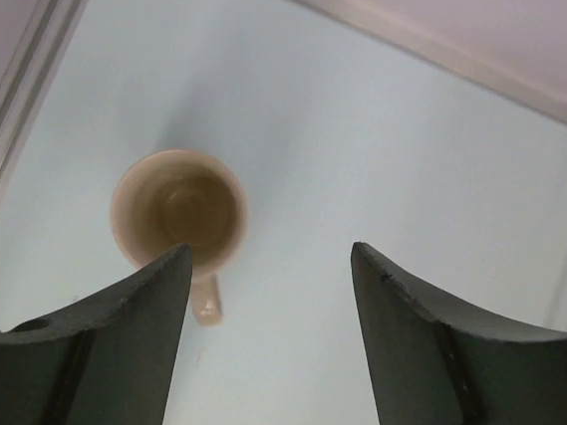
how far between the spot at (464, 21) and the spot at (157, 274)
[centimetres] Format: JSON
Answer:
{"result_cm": 39.9}
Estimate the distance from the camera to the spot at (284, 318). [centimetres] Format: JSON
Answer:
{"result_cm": 40.1}
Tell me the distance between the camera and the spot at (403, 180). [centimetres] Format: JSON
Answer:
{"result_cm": 41.3}
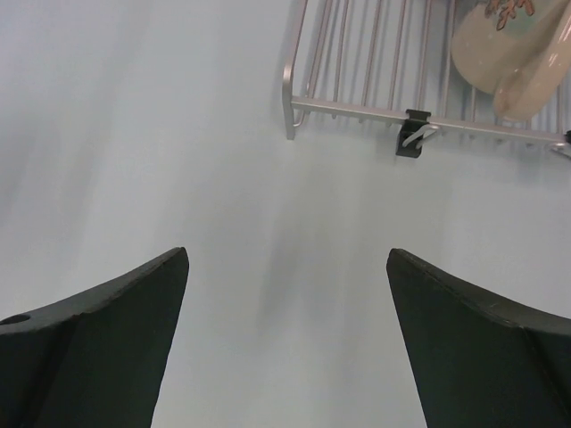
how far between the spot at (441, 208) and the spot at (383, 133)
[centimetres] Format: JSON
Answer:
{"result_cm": 9.1}
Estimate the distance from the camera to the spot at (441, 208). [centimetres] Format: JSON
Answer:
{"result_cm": 32.3}
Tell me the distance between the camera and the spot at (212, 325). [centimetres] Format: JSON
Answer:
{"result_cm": 31.8}
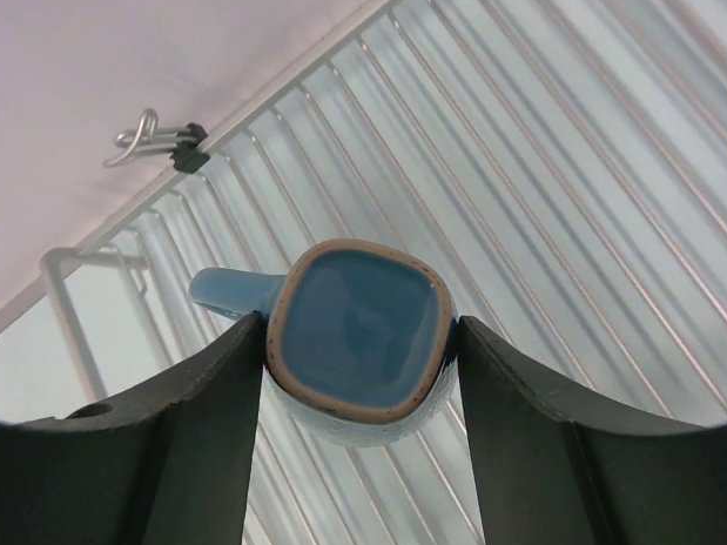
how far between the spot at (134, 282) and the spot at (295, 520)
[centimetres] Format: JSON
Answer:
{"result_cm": 23.8}
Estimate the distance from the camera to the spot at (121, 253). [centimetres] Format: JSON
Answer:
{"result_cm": 37.5}
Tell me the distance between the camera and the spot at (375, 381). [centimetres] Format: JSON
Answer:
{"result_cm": 12.1}
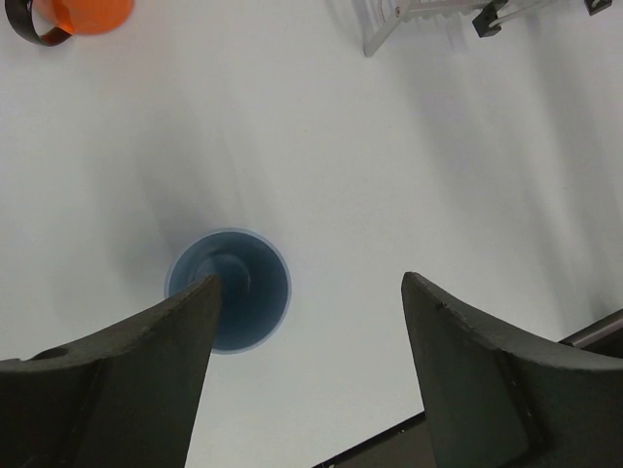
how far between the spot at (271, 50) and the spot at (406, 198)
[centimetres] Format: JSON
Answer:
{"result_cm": 19.5}
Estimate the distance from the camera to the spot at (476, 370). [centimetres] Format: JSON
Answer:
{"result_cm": 8.2}
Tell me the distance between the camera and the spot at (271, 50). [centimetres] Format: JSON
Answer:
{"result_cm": 35.9}
